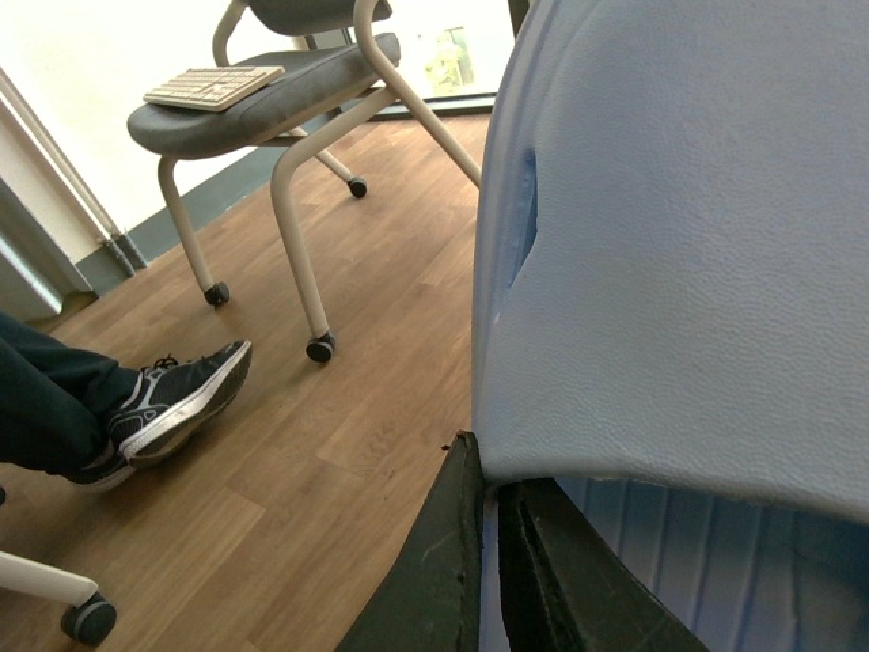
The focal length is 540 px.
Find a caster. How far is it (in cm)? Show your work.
Pixel: (321, 347)
Opposite edges: (314, 360), (329, 331)
Apparent size = √((329 - 314)² + (360 - 331)²) = 33 px
Real size ≈ 6.2 cm
Depth = focal length × real size / apparent size = 540 × 6.2 / 33 = 101.5 cm
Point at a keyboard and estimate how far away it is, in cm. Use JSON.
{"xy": [207, 88], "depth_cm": 80.9}
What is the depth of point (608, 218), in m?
0.077
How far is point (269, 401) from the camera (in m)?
0.956
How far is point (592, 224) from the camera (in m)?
0.078
